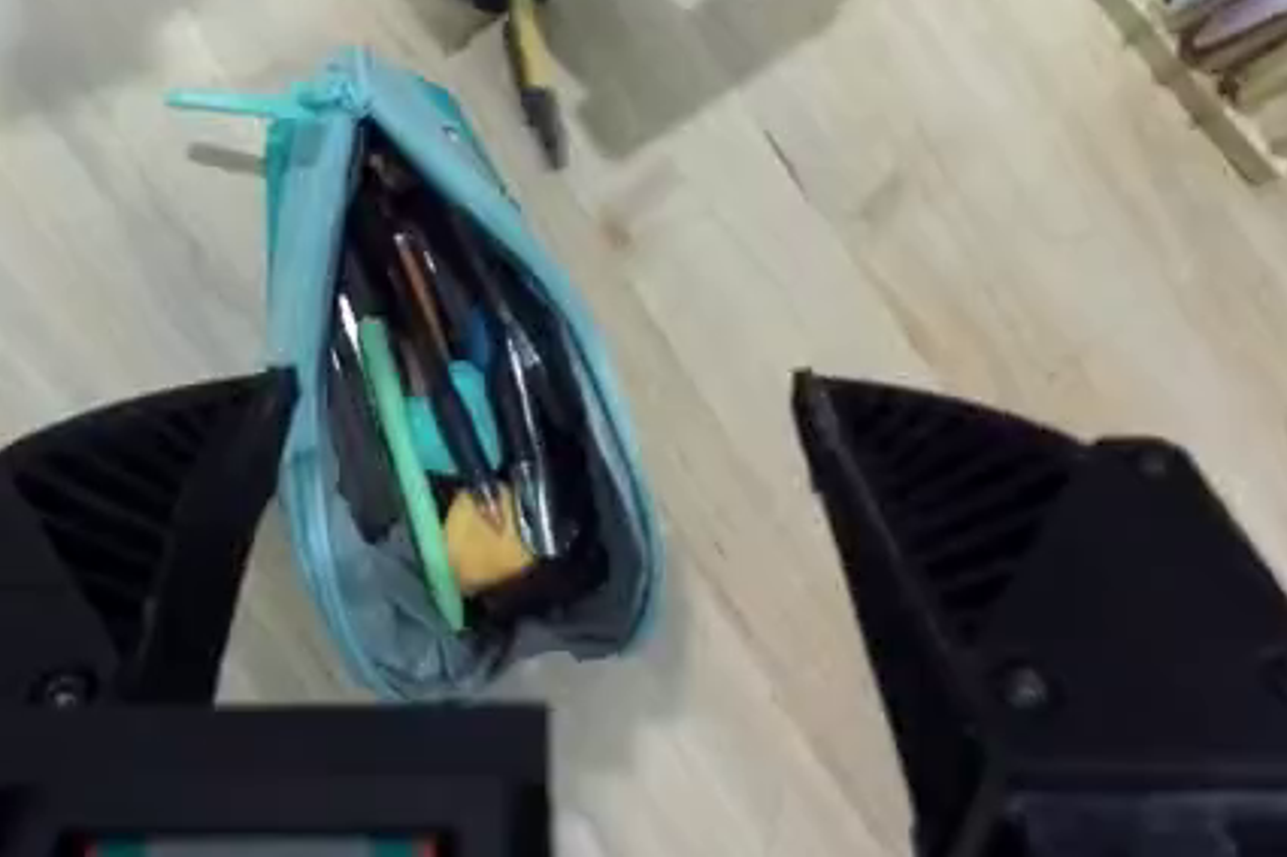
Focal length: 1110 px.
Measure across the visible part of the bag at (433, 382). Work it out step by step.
True size ≈ 21.8 cm
Opposite edges: (344, 57), (511, 664)
Size in the image = √((511 - 344)² + (664 - 57)²) = 630 px
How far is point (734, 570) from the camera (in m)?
0.446
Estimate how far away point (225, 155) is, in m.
0.430
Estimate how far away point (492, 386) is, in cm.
40.4
